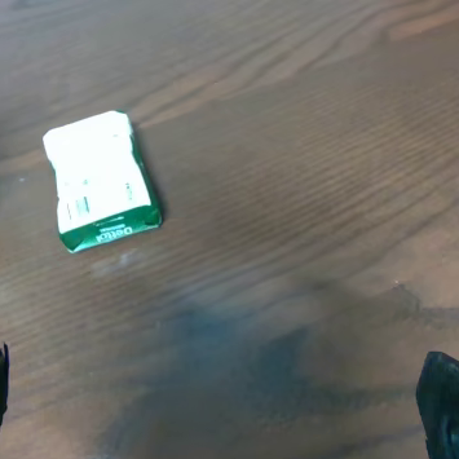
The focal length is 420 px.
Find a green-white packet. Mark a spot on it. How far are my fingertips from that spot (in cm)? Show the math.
Where the fingertips would meet: pixel (210, 385), depth ~ 9.5 cm
Green-white packet: pixel (101, 182), depth ~ 24.4 cm
Ahead = object depth - fingertip depth = 24.4 - 9.5 = 14.9 cm
Right of the fingertips ~ -6.3 cm
Down from the fingertips ~ -6.3 cm
Total distance = sqrt(ahead**2 + right**2 + down**2) = sqrt(14.9**2 + (-6.3)**2 + (-6.3)**2) = 17.4 cm
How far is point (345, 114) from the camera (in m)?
0.29
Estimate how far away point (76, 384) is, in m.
0.21
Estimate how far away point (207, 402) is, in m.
0.19
